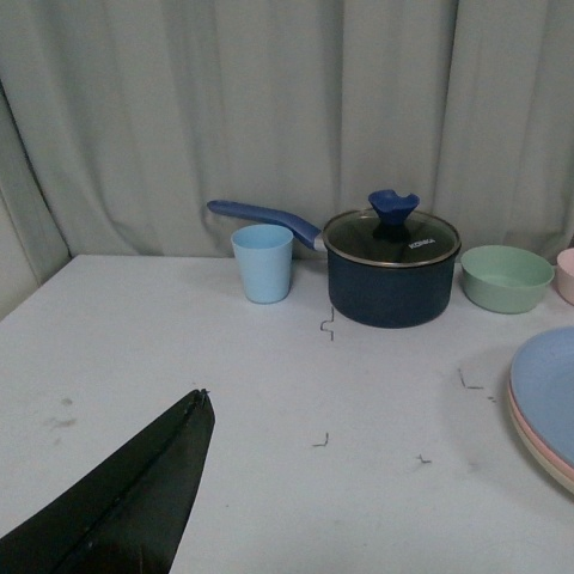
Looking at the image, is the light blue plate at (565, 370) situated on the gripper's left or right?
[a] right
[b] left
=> a
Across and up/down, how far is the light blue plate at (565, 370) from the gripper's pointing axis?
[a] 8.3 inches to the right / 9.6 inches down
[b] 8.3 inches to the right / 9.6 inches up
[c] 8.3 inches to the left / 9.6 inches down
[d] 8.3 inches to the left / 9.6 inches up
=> a
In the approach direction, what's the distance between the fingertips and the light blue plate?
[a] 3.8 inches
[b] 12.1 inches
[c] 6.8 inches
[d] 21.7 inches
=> b
